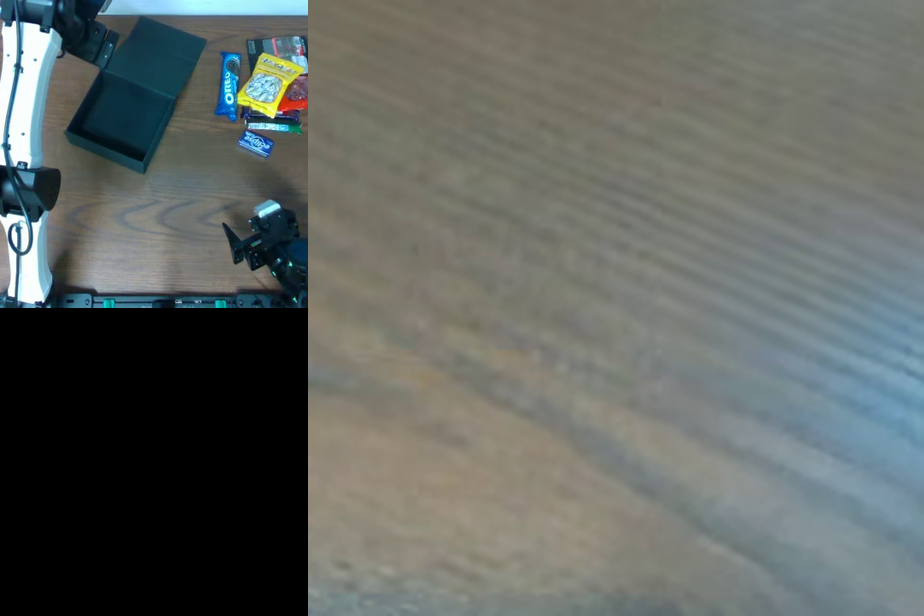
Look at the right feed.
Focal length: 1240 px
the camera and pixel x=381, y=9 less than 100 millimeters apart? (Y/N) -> N.
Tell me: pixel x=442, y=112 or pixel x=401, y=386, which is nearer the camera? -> Pixel x=401, y=386.
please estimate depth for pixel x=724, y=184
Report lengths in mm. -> 244 millimeters.
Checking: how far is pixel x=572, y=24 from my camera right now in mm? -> 268 millimeters.
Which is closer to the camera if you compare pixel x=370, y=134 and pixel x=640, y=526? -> Pixel x=640, y=526.
